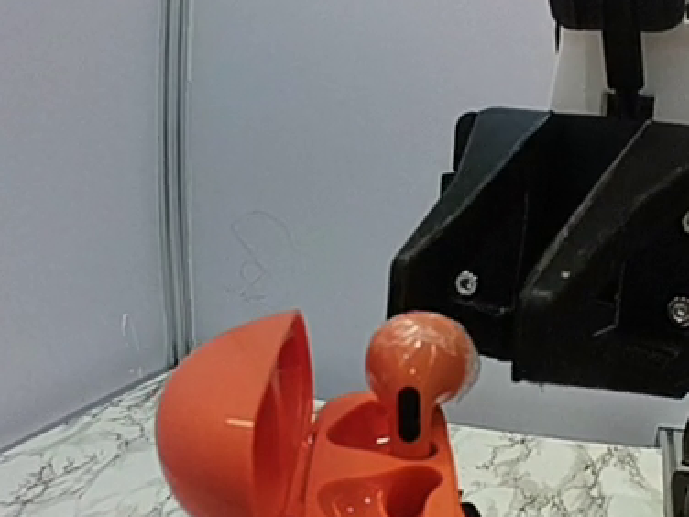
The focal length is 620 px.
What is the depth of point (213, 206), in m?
0.923
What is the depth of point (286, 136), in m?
0.858
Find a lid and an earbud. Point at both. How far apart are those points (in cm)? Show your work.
Lid: pixel (239, 398), depth ≈ 6.9 cm
Earbud: pixel (422, 356), depth ≈ 8.5 cm
Difference in the image plane ≈ 2.2 cm
Depth difference = 8.5 - 6.9 = 1.6 cm
Distance = √(difference in the image plane² + depth difference²) = √(2.2² + 1.6²) = 2.7 cm
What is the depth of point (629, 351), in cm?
12.5
